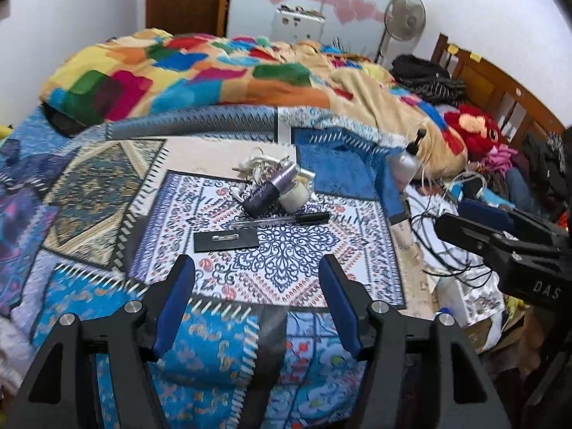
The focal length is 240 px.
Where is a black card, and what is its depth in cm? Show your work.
Pixel: (242, 238)
Endpoints: (193, 243), (257, 236)
Size in pixels = sqrt((257 - 193)**2 + (243 - 236)**2) = 64 px
True size ~ 7.3 cm
Depth = focal length * true size / size in pixels = 240 * 7.3 / 64 = 27.4 cm
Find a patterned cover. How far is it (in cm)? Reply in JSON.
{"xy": [99, 215], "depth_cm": 27.2}
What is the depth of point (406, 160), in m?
0.416
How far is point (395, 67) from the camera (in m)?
1.076
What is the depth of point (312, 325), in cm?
21.7
